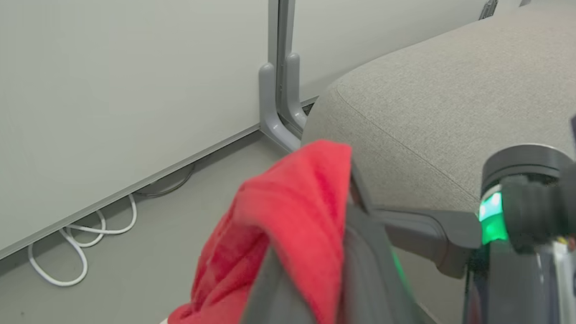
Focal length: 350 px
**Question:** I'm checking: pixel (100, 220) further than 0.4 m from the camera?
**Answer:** yes

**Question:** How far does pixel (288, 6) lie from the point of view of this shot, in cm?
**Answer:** 71.0 cm

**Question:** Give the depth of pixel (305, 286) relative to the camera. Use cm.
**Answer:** 6.5 cm

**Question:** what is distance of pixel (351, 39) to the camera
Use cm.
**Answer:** 91.1 cm

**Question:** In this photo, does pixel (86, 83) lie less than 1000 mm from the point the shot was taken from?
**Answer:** yes

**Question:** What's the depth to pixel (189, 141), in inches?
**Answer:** 30.1 in

